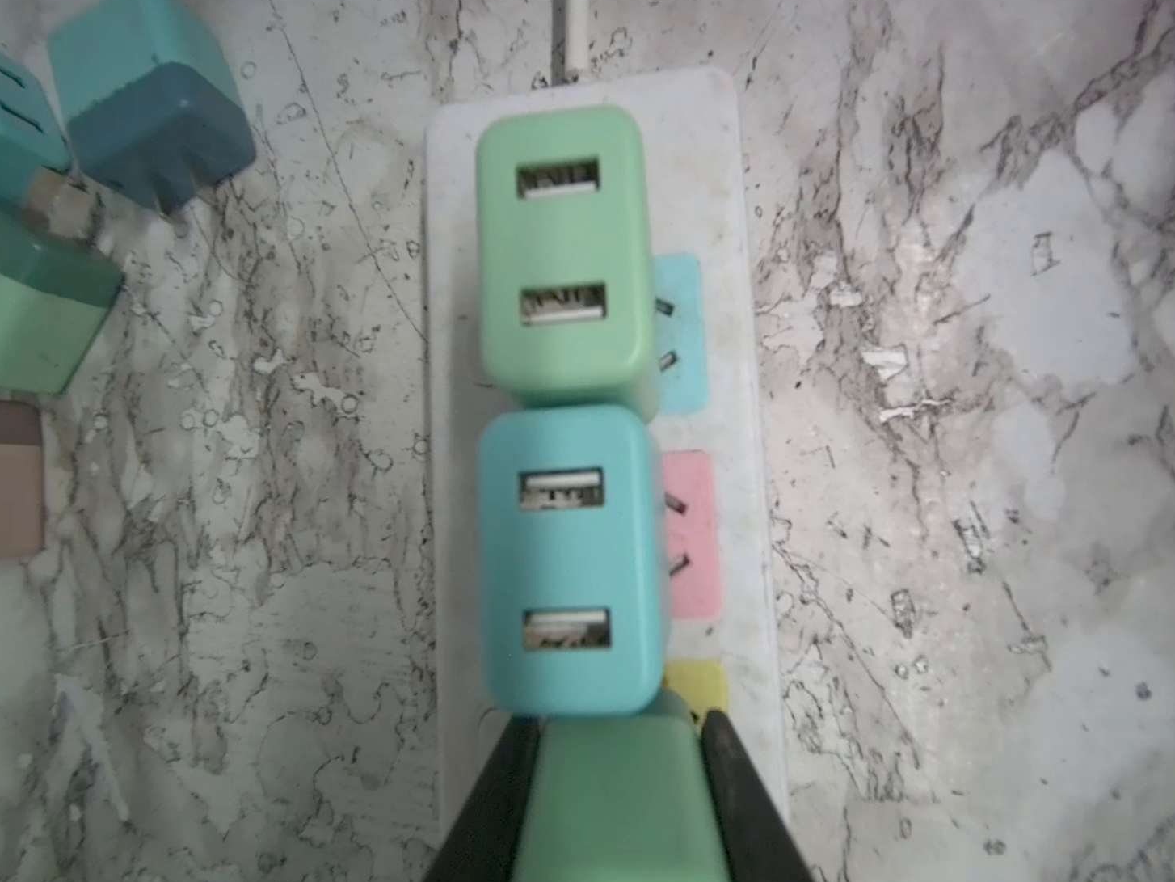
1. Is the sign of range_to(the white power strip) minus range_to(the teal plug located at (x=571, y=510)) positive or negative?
Positive
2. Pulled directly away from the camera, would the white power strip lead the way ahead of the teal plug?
Yes
